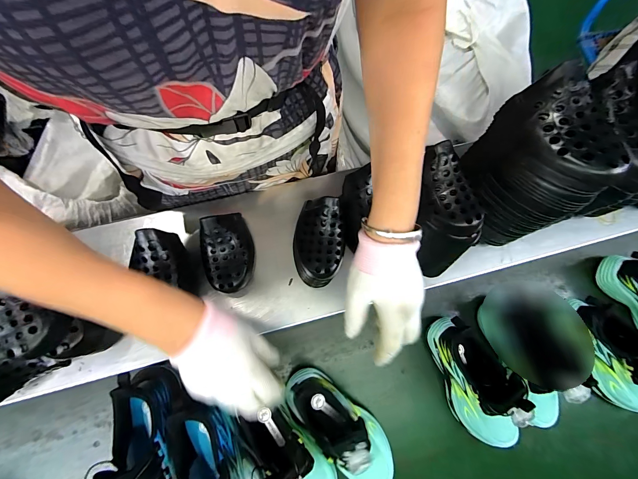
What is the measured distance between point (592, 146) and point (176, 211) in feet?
1.870

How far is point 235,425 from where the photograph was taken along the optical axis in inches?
16.27

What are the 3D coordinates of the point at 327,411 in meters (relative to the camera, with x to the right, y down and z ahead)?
(0.012, 0.250, 0.421)

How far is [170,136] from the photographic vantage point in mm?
315

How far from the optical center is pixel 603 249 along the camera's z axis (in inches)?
19.80

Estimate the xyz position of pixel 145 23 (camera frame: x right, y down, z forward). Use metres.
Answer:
(-0.090, -0.112, 0.152)

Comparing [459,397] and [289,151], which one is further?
[459,397]

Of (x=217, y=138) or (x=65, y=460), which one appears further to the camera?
(x=65, y=460)

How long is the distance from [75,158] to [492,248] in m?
0.873

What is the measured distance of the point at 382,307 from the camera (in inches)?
10.88

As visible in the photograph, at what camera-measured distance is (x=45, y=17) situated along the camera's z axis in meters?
0.128

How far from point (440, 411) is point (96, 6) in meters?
0.582

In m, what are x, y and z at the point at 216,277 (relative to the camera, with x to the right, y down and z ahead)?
(-0.152, 0.056, 0.433)

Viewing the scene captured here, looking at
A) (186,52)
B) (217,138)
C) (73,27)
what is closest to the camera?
(73,27)

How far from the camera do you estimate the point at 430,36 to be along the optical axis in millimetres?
248

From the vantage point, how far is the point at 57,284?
222 millimetres

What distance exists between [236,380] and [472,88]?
25.37 inches

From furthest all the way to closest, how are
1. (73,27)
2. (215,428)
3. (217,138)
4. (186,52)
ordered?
(215,428) > (217,138) > (186,52) > (73,27)

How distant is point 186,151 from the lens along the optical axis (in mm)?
327

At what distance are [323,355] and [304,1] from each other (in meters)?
0.451

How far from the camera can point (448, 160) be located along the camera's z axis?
379 millimetres

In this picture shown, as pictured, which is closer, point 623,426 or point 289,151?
point 289,151

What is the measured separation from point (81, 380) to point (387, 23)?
1.971 feet
